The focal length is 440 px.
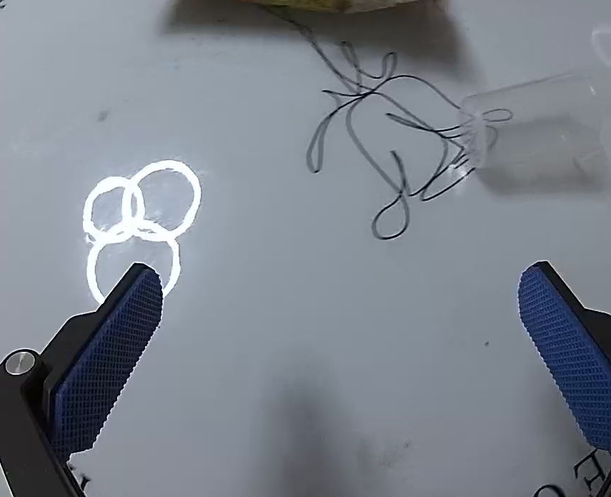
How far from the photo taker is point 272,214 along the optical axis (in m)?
0.189

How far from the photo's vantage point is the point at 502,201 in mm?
184

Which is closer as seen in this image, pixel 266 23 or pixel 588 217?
pixel 588 217

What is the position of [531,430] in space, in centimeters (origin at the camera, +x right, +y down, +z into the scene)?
(8.7, 7.8, 15.2)

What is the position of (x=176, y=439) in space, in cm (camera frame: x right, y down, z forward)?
(-5.2, 7.8, 16.1)

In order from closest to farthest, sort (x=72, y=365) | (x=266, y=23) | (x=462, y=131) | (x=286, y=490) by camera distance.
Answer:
(x=72, y=365) < (x=286, y=490) < (x=462, y=131) < (x=266, y=23)

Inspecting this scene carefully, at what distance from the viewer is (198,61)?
0.718 feet

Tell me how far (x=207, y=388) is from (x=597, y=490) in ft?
0.554

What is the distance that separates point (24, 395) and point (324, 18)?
232mm

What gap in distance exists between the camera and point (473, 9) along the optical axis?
222 mm

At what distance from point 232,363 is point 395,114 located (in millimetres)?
135

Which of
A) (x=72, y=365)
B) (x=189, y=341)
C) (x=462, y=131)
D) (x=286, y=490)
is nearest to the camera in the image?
(x=72, y=365)

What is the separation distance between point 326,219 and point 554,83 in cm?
14.9

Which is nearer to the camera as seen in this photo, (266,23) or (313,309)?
(313,309)

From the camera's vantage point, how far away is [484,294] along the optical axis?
172mm

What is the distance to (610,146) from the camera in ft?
0.618

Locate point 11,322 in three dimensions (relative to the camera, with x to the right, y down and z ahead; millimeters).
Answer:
(-141, 43, 177)

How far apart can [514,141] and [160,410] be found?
0.200 meters

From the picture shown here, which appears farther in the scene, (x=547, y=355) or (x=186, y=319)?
(x=186, y=319)

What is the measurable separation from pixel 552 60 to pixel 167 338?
0.246m

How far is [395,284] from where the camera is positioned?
0.176 metres

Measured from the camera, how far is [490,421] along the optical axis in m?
0.155

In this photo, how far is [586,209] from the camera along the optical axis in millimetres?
179
